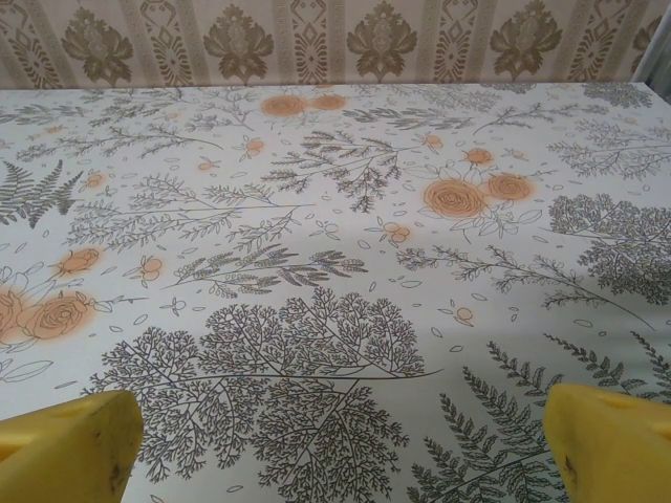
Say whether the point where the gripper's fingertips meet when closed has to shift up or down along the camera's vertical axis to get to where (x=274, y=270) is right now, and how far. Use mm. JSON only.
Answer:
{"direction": "up", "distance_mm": 25}

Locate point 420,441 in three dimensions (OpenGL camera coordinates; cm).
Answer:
(3.4, -7.8, -16.7)

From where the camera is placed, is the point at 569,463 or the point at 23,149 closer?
the point at 569,463

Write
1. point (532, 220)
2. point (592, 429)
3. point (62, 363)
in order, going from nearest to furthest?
point (592, 429)
point (62, 363)
point (532, 220)

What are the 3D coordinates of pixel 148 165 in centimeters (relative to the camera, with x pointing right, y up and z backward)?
(-14.2, 6.4, -30.3)

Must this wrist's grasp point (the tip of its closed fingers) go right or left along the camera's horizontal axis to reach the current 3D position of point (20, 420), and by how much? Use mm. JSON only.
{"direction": "left", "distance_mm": 60}

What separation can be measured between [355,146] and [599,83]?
256 mm

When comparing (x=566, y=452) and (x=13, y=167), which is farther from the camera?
(x=13, y=167)

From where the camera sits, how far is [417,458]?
0.162 m

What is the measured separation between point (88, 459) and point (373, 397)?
124 mm

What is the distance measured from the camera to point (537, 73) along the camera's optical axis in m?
0.421

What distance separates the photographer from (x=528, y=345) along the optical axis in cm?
19.6

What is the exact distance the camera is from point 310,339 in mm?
200

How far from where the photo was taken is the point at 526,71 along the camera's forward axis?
419 mm

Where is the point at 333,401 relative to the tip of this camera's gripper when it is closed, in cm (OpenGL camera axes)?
(-0.3, -3.0, -8.5)

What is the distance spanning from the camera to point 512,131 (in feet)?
1.077

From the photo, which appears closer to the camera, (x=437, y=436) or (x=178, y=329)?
(x=437, y=436)

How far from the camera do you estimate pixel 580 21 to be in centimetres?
38.5

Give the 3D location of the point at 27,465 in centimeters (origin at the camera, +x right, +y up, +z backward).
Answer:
(-4.8, -3.3, -6.2)

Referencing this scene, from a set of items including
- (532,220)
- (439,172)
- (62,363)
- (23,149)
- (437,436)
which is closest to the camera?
(437,436)

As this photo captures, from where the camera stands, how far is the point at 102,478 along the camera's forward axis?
8.0cm

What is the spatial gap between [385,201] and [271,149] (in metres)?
0.105

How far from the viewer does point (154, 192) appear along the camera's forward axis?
28.1cm

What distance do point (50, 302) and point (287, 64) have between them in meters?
0.312

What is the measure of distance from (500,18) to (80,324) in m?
0.424

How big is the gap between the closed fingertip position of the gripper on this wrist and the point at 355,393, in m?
0.092
